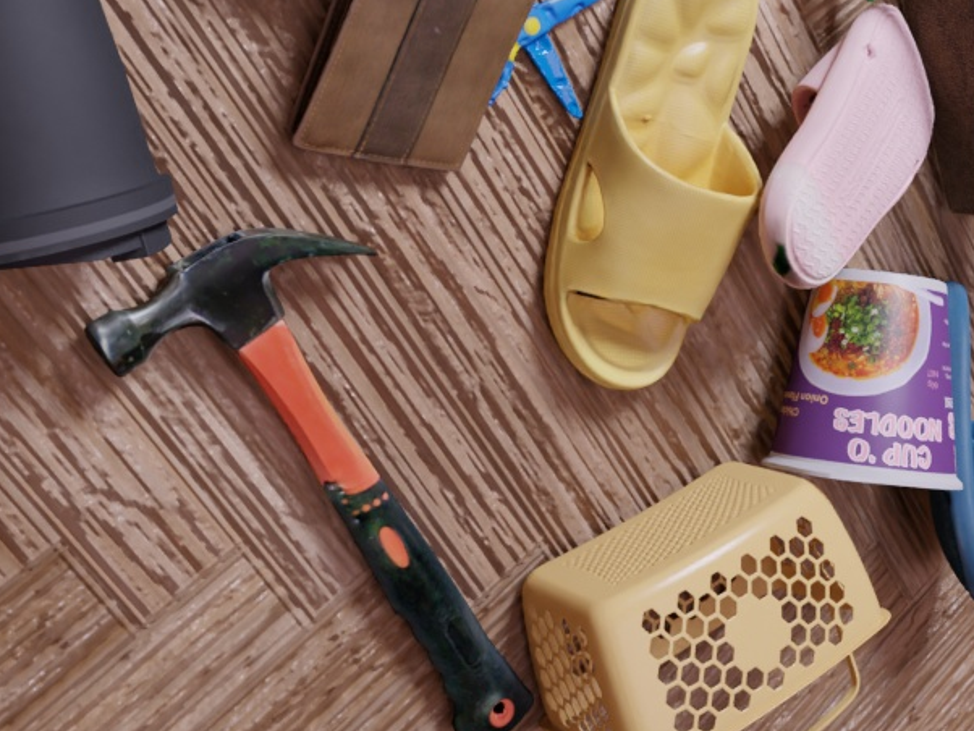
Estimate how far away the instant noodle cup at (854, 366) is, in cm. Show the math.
Edge pixels: (865, 269), (865, 484)
Physical size parallel to the image plane: about 13.1 cm
Apparent size = 484 - 269 = 215 px
Focal length: about 1480 px
Distance = focal length * physical size / apparent size = 1480 * 13.1 / 215 = 90.2 cm
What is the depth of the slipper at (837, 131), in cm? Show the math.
Edge pixels: (918, 54), (762, 250)
Physical size parallel to the image plane: about 14.8 cm
Apparent size = sqrt((918 - 762)^2 + (250 - 54)^2) = 251 px
Distance = focal length * physical size / apparent size = 1480 * 14.8 / 251 = 87.3 cm
